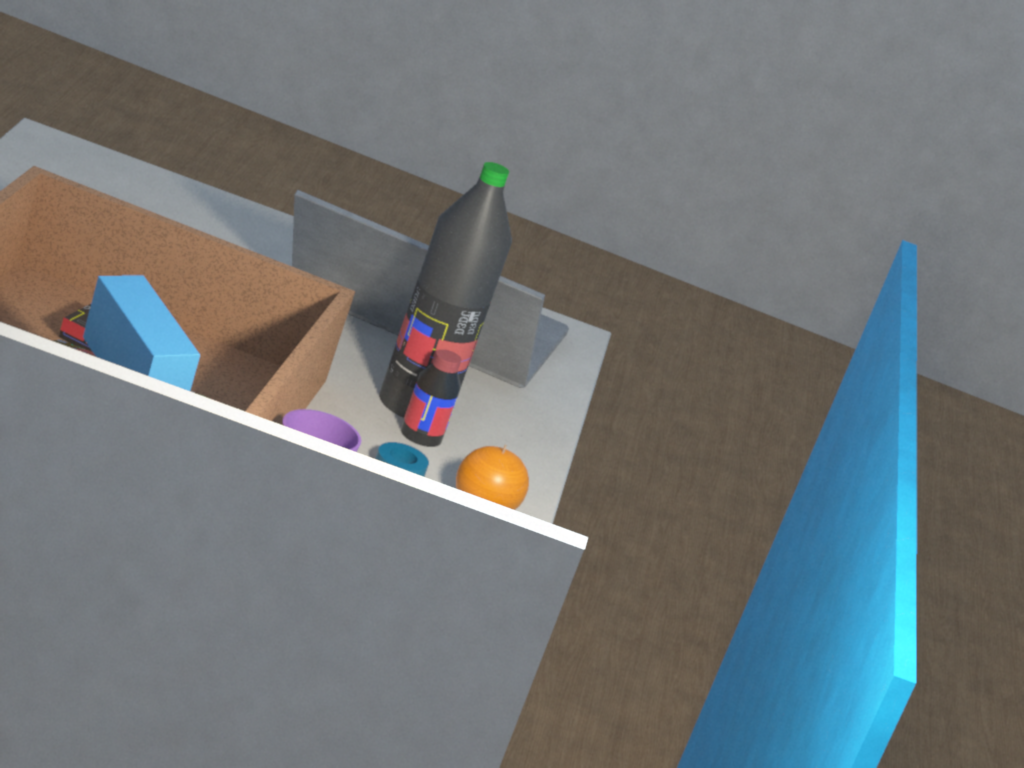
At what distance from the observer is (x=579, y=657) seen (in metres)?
4.183

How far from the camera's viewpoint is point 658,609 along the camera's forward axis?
441.7 centimetres

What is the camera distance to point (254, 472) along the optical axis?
1960 mm

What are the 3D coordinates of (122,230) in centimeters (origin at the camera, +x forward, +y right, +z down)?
(282.1, -44.7, -17.6)

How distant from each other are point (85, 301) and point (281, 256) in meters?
0.360

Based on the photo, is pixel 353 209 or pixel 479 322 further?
pixel 353 209

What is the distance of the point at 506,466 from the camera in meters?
2.655

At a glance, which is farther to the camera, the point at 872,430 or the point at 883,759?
the point at 883,759

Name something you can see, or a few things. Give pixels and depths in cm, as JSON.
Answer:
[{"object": "bottle", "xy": [452, 286], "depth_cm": 276.2}, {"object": "block", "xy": [139, 331], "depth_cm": 245.8}]

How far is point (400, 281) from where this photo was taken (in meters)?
2.928

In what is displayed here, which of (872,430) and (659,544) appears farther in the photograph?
(659,544)

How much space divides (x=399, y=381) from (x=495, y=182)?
26.3 cm

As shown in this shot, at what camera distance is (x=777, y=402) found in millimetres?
5405

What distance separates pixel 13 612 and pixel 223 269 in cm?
83.7

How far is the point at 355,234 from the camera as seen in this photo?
9.473 ft

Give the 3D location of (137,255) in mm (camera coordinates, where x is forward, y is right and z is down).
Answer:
(2829, -431, -148)

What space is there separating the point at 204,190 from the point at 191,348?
80.6 centimetres

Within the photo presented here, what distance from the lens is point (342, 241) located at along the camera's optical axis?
9.552 ft
